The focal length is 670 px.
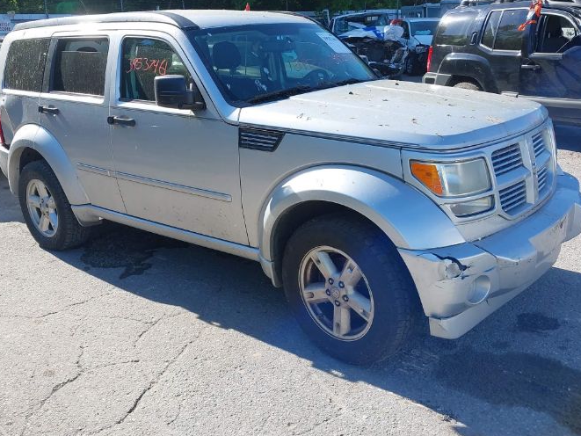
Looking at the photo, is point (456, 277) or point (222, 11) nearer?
point (456, 277)

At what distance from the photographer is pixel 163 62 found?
4480 mm

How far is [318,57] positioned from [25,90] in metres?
2.57

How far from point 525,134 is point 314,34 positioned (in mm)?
1919

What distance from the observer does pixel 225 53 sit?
4.41 meters

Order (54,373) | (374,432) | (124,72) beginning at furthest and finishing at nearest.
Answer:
(124,72), (54,373), (374,432)

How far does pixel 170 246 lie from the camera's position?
5.82 meters

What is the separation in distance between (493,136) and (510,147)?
0.19 metres

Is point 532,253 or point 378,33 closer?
point 532,253

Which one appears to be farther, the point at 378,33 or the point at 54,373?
the point at 378,33

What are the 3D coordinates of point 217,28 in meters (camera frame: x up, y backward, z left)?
(1.30, -4.51, 0.50)

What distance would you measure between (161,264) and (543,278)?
115 inches

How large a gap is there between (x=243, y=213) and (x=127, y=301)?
1.26 m

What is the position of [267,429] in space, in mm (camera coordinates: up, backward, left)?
(-1033, -3295, 113)

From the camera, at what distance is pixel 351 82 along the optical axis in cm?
481

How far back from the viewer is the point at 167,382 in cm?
372

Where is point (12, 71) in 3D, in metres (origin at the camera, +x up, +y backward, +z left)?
(1.30, -5.77, 2.47)

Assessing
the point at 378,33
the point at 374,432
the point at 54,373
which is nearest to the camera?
the point at 374,432

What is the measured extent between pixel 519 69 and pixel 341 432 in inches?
277

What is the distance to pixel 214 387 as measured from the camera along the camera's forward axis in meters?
3.66

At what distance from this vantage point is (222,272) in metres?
5.19

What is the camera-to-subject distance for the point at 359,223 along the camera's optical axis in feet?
11.8

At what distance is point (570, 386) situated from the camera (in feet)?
11.7
